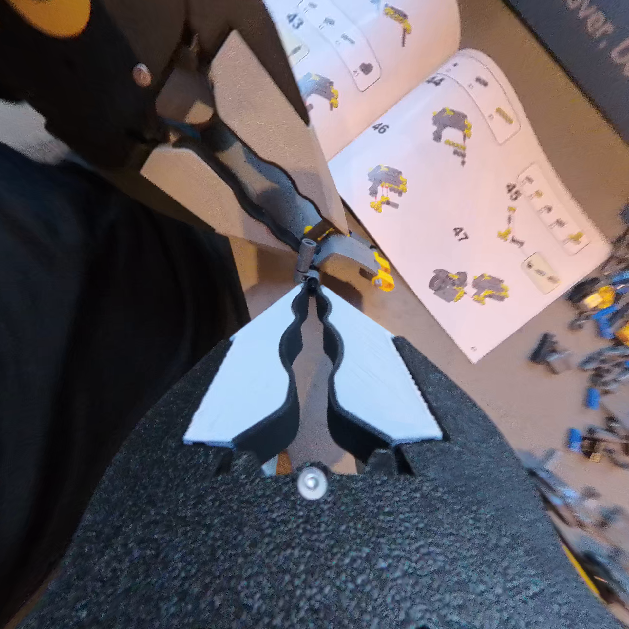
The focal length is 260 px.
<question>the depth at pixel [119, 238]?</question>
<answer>0.204 m</answer>
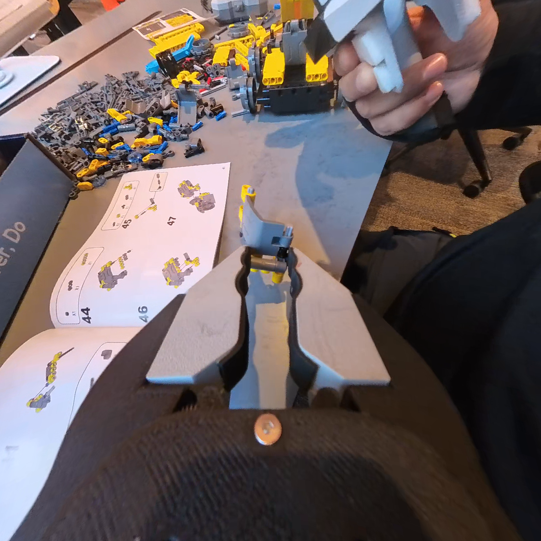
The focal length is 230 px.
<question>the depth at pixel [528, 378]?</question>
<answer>0.106 m</answer>
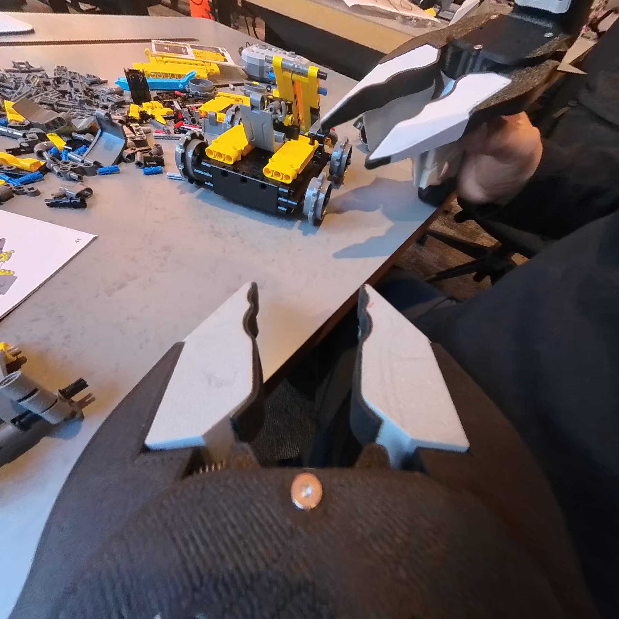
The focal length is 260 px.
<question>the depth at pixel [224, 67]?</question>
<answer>0.441 m</answer>
